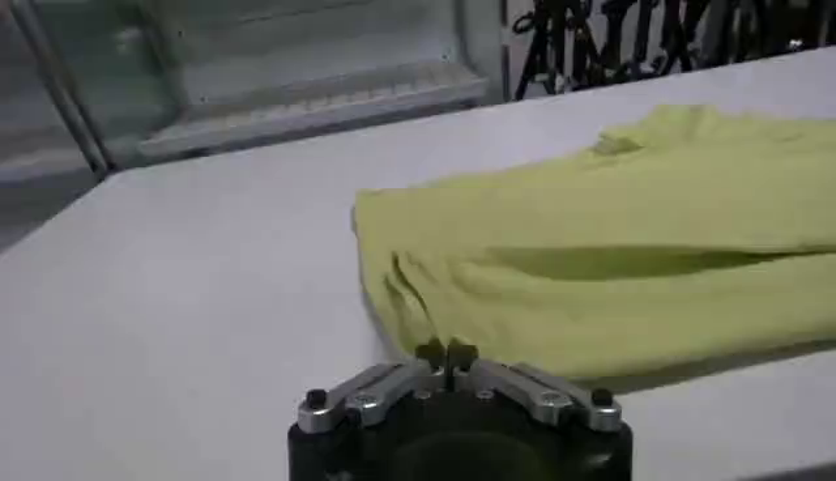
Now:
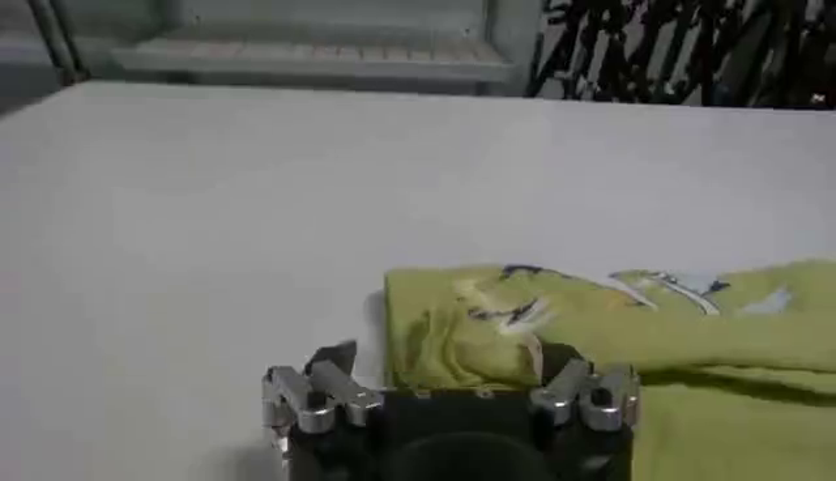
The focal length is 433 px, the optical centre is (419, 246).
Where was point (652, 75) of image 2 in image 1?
[626, 58]
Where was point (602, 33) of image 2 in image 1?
[567, 30]
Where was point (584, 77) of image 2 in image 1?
[561, 75]
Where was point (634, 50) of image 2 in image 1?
[603, 39]
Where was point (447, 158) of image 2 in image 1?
[421, 172]
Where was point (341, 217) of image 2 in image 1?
[332, 237]
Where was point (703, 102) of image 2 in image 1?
[683, 71]
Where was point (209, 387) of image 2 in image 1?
[236, 376]
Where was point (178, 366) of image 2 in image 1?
[212, 366]
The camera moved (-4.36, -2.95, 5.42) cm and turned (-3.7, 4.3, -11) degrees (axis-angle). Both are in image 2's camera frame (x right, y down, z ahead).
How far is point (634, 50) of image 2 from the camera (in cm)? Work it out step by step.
Match in image 1: (603, 39)
Lens distortion: small
With the camera's turn undone = (603, 39) rotated by (3.7, -4.3, 11) degrees = (609, 47)
Shift in x = 609 - 634 = -25 px
Pixels from centre = 609 - 419 = 190 px
Depth = (focal length · move right - pixels from centre · move ahead) / shift = (433 · (-4.36) - 190 · 5.42) / (-25) = (-1887.88 - 1029.8) / (-25) = -2917.68 / (-25) = 116.7 cm
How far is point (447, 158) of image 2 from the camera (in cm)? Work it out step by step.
Match in image 1: (421, 172)
Lens distortion: small
With the camera's turn undone = (421, 172) rotated by (3.7, -4.3, 11) degrees = (405, 142)
Shift in x = 405 - 447 = -42 px
Pixels from centre = 405 - 419 = -14 px
Depth = (focal length · move right - pixels from centre · move ahead) / shift = (433 · (-4.36) - (-14) · 5.42) / (-42) = (-1887.88 - (-75.88)) / (-42) = -1812 / (-42) = 43.1 cm
